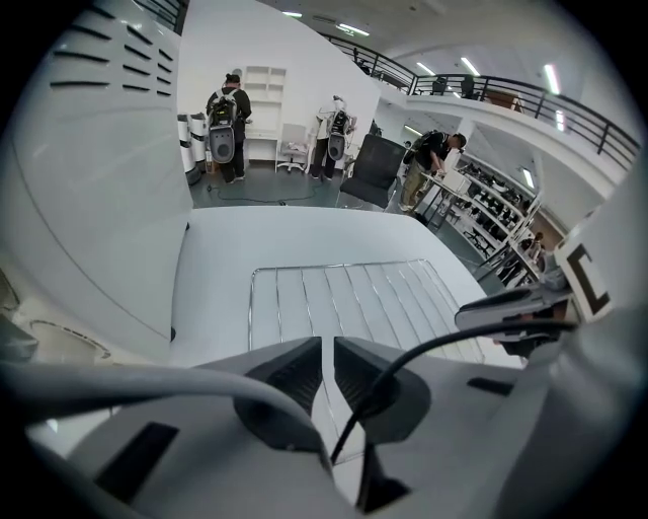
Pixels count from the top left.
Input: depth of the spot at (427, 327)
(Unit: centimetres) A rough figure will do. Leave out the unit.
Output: 17
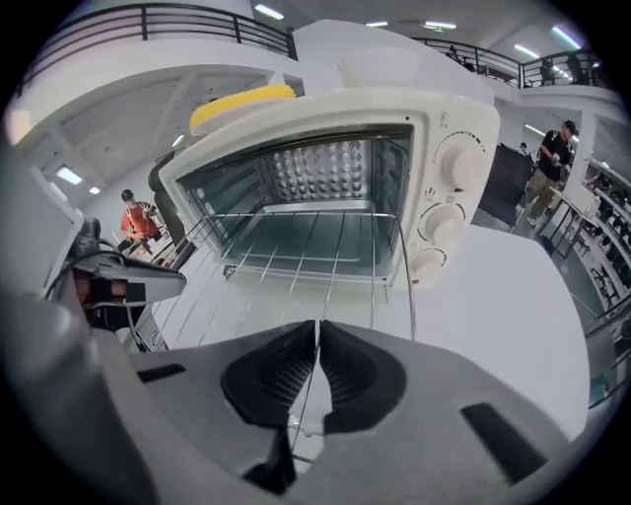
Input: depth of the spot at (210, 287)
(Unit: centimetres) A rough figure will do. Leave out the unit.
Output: 31
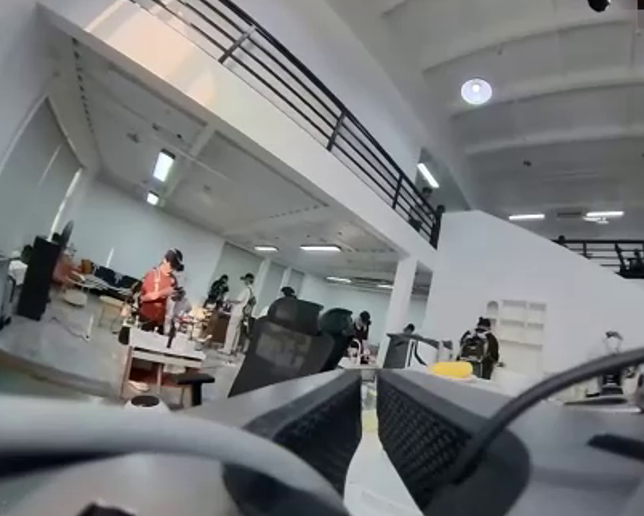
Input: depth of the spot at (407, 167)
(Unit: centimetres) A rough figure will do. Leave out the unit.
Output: 405
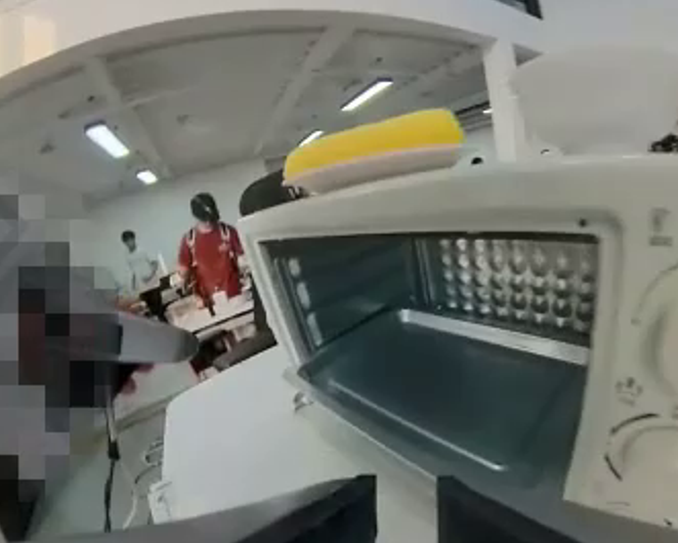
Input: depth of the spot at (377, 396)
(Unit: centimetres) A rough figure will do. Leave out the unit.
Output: 30
